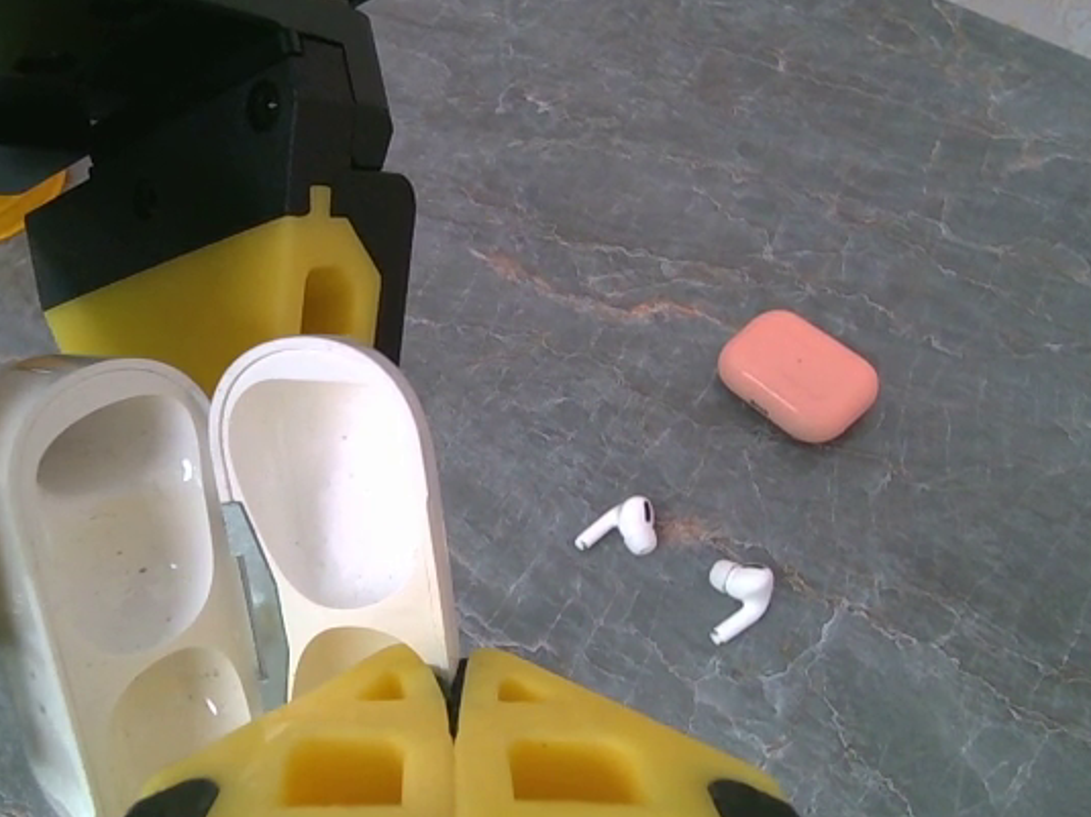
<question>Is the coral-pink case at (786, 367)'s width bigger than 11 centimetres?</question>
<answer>No</answer>
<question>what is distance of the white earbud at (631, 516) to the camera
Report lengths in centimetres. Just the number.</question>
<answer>31.3</answer>
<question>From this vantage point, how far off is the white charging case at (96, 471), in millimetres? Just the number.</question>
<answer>82</answer>
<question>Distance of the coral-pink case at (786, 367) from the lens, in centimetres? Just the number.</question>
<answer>32.7</answer>
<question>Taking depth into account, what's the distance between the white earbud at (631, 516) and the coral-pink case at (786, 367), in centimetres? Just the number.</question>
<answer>9.0</answer>
